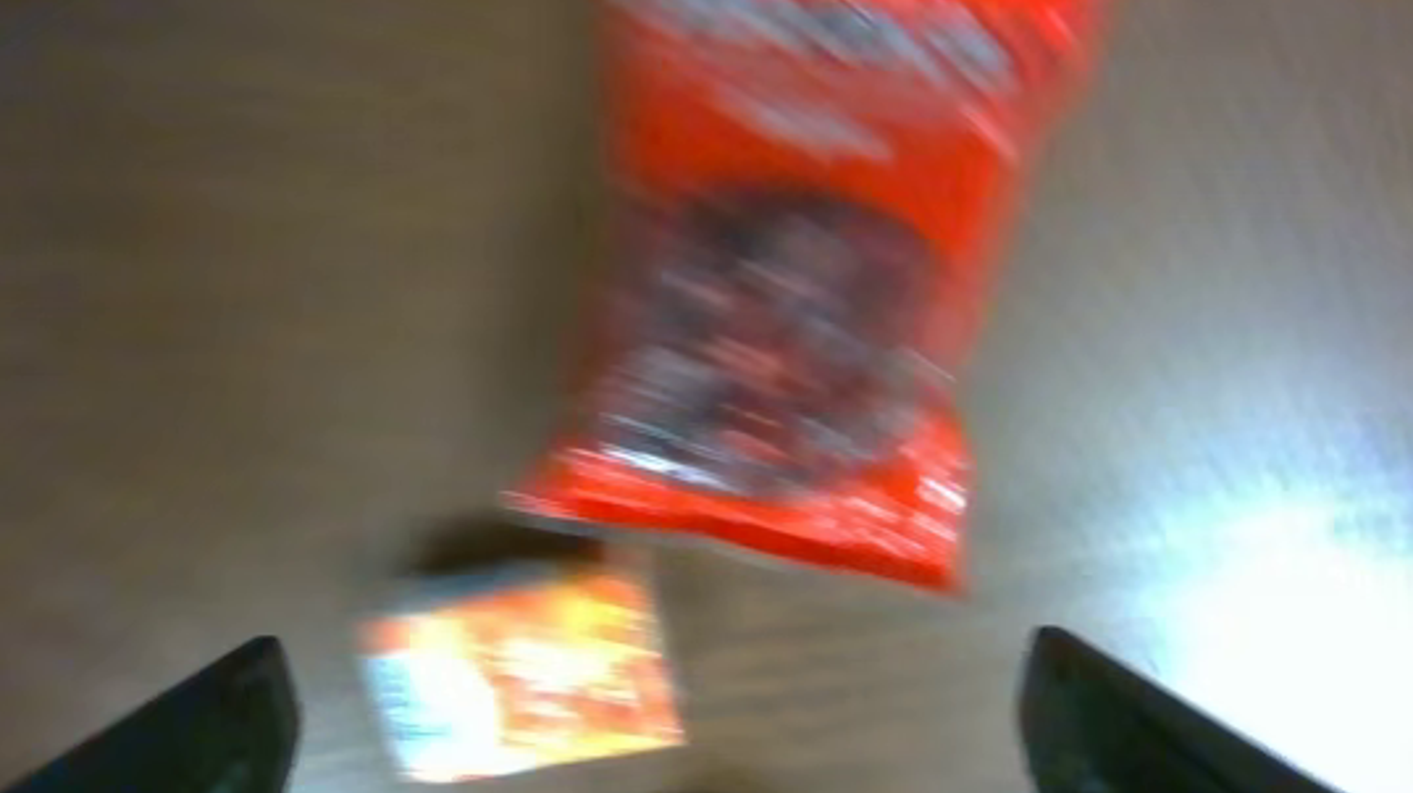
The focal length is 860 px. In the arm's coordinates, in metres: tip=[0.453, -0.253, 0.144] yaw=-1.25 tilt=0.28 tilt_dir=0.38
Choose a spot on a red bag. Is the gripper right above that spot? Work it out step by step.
Red bag: pixel (852, 45)
Spot straight below the gripper: (667, 430)
Offset right in the picture ≈ 0.042 m
Offset up in the picture ≈ 0.092 m
Picture right, in the arm's axes = (cos(yaw), sin(yaw)) = (cos(-1.25), sin(-1.25)) = (0.315, -0.949)
Picture up, in the arm's axes = (-sin(yaw), cos(yaw)) = (0.949, 0.315)
Move = offset right × picture right + offset up × picture up = 0.042 × (0.315, -0.949) + 0.092 × (0.949, 0.315) = (0.101, -0.011) m
New position = tip + move = (0.453, -0.253) + (0.101, -0.011) = (0.554, -0.264) m
Length of the move = √(0.101² + (-0.011)²) = 0.102 m
Lined up (within 0.02 m)? 0.102 ≥ 0.02, so no
